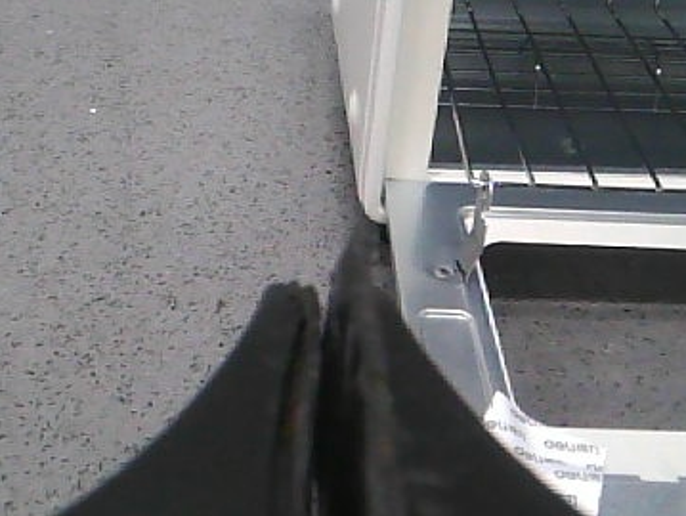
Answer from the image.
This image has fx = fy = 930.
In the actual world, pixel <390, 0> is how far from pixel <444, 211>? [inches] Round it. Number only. 3
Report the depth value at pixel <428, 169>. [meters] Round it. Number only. 0.39
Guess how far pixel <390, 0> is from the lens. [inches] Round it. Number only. 13
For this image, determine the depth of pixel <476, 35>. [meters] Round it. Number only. 0.56
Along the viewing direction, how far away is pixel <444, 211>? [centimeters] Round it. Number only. 37
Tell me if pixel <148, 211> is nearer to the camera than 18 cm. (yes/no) no
